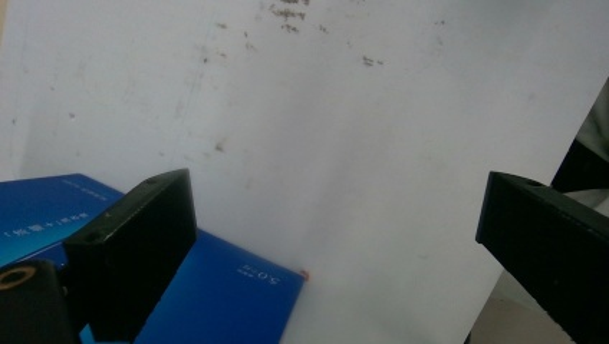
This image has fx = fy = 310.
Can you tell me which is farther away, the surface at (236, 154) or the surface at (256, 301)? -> surface at (236, 154)
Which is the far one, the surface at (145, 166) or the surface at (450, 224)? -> surface at (145, 166)
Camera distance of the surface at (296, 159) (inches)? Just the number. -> 10.4
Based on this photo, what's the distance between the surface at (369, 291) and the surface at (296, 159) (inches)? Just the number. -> 5.1
